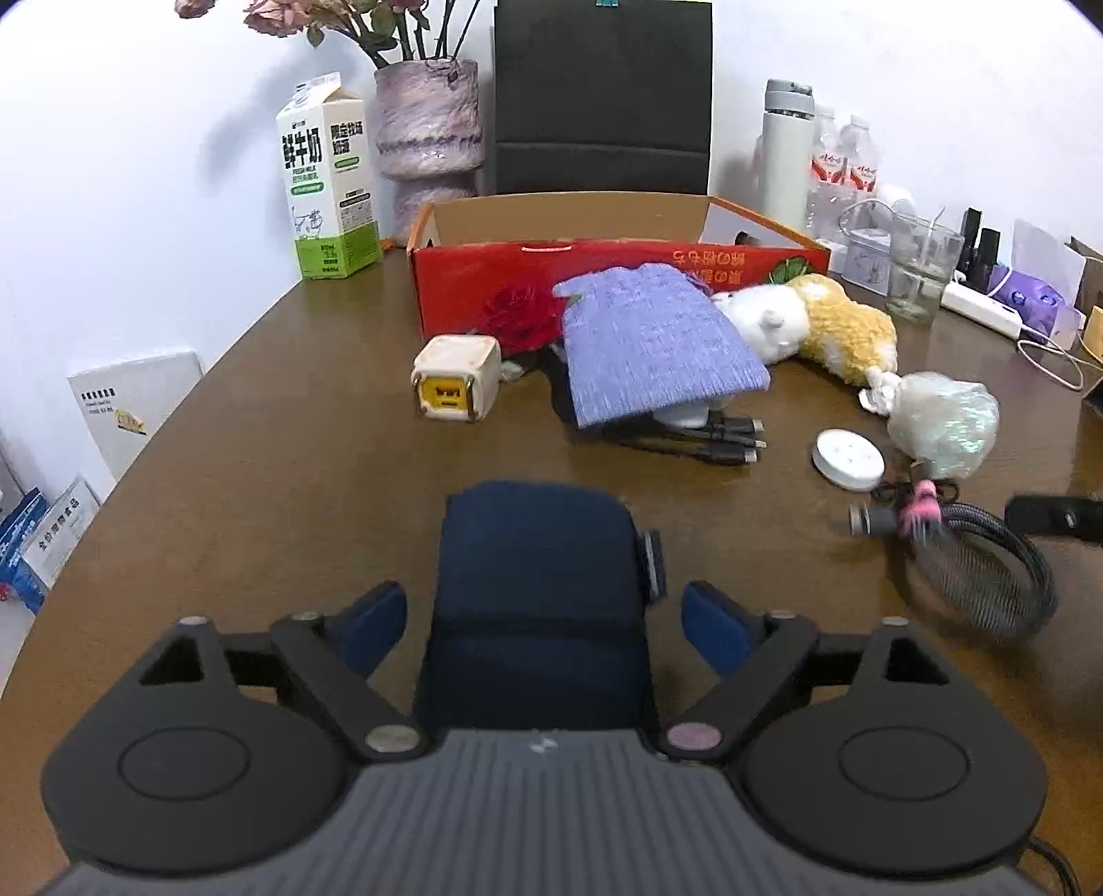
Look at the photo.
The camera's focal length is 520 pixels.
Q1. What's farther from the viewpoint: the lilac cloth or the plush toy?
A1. The plush toy.

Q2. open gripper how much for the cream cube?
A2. 1.9in.

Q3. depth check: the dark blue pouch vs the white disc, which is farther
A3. The white disc.

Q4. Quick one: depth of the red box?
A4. 12.5in.

